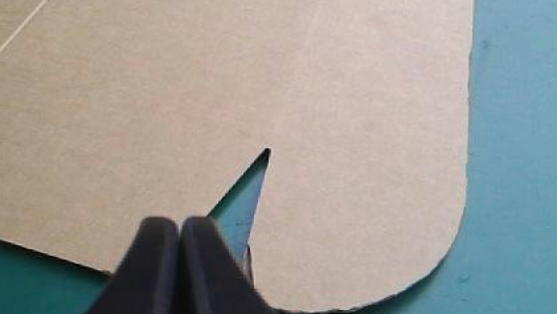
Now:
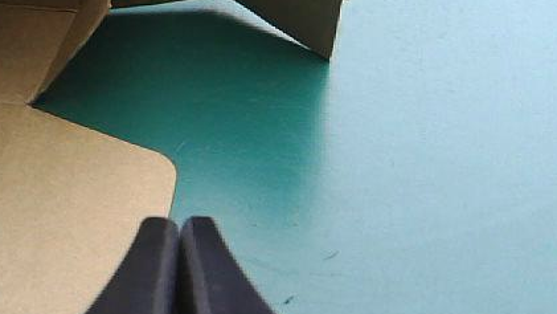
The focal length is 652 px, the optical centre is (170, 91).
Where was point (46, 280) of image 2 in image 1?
hidden
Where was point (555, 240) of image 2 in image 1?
out of view
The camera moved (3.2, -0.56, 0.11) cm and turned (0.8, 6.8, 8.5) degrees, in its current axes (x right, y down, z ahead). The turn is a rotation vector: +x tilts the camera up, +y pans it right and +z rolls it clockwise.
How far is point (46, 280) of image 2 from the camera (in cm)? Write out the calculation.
Match in image 1: hidden, so can't triangulate
Depth ≈ 30.3 cm
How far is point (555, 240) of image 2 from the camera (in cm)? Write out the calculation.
Match in image 1: out of view, so can't triangulate
Depth ≈ 31.4 cm
